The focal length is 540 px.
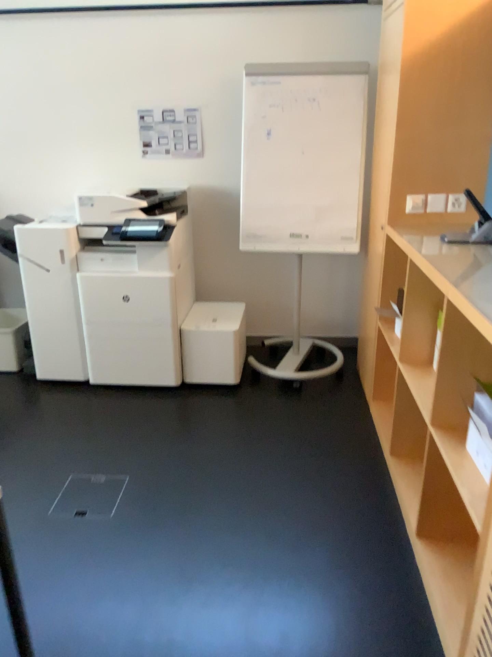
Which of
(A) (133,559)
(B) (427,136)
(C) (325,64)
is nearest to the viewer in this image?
(A) (133,559)

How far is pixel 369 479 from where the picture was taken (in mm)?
2537

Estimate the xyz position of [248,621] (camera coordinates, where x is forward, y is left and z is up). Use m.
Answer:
(1.82, -0.01, -1.00)

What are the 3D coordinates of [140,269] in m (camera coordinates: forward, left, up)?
(3.07, 0.59, 0.29)

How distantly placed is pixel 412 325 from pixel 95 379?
1.99 m

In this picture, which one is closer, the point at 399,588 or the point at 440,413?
the point at 440,413

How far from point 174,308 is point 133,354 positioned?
372 millimetres

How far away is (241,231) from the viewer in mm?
3270

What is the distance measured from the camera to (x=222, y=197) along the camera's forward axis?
145 inches

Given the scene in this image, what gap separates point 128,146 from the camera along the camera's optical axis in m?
3.59

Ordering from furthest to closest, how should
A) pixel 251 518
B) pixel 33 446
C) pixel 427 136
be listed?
pixel 33 446 → pixel 427 136 → pixel 251 518

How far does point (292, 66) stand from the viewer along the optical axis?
3268 mm

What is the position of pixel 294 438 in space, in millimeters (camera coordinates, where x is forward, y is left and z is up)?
(2889, -265, -625)

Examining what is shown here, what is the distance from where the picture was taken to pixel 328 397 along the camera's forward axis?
3.37 meters

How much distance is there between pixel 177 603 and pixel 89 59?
3.13 meters

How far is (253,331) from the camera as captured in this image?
400 cm

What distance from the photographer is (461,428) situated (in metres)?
1.80

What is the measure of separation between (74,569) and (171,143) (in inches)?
103

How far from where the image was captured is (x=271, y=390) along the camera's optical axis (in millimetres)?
3438

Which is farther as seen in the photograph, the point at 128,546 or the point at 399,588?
the point at 128,546

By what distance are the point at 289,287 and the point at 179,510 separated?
1.93 meters

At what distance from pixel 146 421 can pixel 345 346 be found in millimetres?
1610
